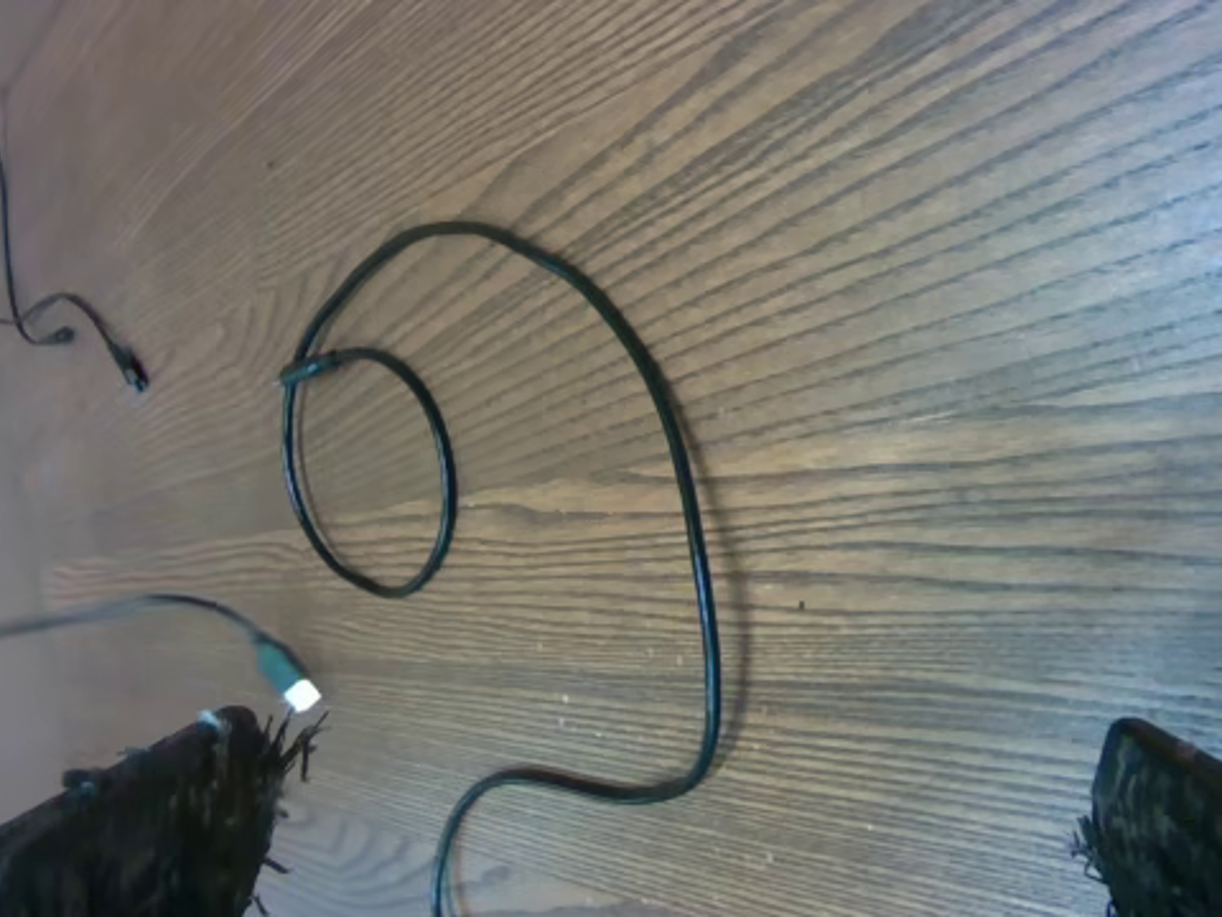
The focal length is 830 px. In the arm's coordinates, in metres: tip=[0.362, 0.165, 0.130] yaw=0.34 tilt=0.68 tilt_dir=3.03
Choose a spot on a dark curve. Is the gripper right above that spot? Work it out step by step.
Dark curve: pixel (311, 365)
Where the gripper would land: (1031, 527)
Error right in the image ≈ -0.338 m
Error up in the image ≈ 0.029 m
Image right, in the arm's axes = (cos(yaw), sin(yaw)) = (cos(0.34), sin(0.34)) = (0.943, 0.333)
Image up, in the arm's axes = (-sin(yaw), cos(yaw)) = (-0.333, 0.943)
Move = error right * image right + error up * image up = -0.338 * (0.943, 0.333) + 0.029 * (-0.333, 0.943) = (-0.328, -0.085) m
Goal = tip + move = (0.362, 0.165) + (-0.328, -0.085) = (0.034, 0.080) m
Distance to move = sqrt((-0.328)^2 + (-0.085)^2) = 0.339 m
Lined up (within 0.02 m)? 0.339 >= 0.02, so no
